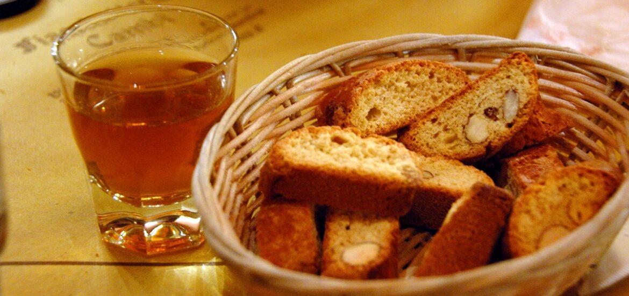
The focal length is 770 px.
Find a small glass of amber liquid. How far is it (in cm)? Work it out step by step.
Pixel: (147, 114)
Opposite edges: (143, 252), (148, 5)
Size in the image = sqrt((148 - 143)^2 + (252 - 5)^2) = 247 px
True size ≈ 8.9 cm
Depth = focal length * true size / size in the image = 770 * 8.9 / 247 = 27.7 cm
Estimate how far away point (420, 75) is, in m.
0.299
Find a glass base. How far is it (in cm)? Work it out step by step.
Pixel: (147, 225)
Opposite edges: (97, 215), (202, 235)
Size in the image = sqrt((202 - 97)^2 + (235 - 215)^2) = 107 px
True size ≈ 4.0 cm
Depth = focal length * true size / size in the image = 770 * 4.0 / 107 = 28.8 cm
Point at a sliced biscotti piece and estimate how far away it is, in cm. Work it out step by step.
Pixel: (343, 170)
Opposite edges: (265, 162), (421, 178)
Size in the image = sqrt((421 - 265)^2 + (178 - 162)^2) = 157 px
True size ≈ 5.3 cm
Depth = focal length * true size / size in the image = 770 * 5.3 / 157 = 26.0 cm
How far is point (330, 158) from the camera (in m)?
0.260
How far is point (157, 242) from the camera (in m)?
0.284
